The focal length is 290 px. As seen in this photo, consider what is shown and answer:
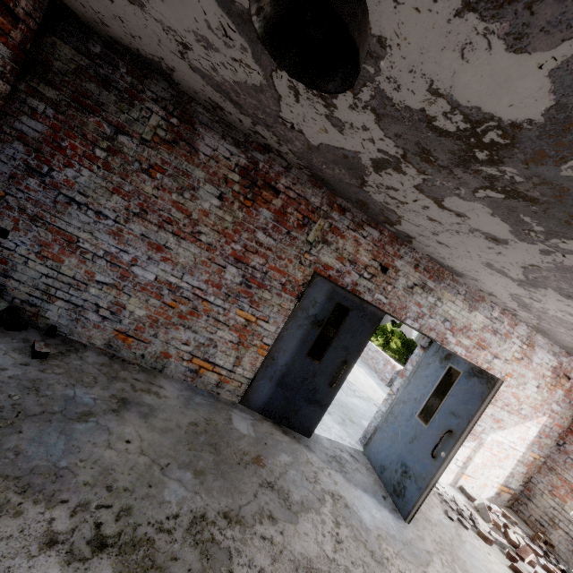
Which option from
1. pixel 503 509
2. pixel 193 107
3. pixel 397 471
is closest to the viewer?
pixel 193 107

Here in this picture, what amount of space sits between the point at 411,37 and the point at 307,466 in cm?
413

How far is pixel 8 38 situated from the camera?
2646mm

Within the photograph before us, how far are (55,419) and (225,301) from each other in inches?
79.3

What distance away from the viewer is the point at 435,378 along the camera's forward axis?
13.9 feet

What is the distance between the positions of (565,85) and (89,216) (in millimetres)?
3974

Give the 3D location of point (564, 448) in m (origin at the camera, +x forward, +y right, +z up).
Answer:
(5.55, 5.39, -3.15)

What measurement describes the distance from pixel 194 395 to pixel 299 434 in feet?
5.42

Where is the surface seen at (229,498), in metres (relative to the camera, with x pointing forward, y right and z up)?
(2.62, -0.52, -1.94)

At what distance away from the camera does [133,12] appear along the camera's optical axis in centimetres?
220

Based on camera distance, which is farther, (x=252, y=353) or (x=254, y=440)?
(x=252, y=353)

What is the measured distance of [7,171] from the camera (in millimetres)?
3049

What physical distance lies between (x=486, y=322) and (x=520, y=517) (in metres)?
4.25

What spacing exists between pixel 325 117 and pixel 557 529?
25.7 ft

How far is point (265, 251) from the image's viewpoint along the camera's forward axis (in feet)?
12.3

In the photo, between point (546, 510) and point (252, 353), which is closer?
point (252, 353)

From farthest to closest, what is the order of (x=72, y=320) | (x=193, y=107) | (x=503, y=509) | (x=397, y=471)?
(x=503, y=509)
(x=397, y=471)
(x=72, y=320)
(x=193, y=107)

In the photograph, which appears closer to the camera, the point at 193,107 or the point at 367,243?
the point at 193,107

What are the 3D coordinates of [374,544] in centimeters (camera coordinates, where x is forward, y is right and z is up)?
(302, 93, -273)

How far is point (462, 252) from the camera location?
10.7 feet

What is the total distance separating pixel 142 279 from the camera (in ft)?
11.6

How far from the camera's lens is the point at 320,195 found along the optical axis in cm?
376

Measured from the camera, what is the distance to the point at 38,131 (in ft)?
9.95
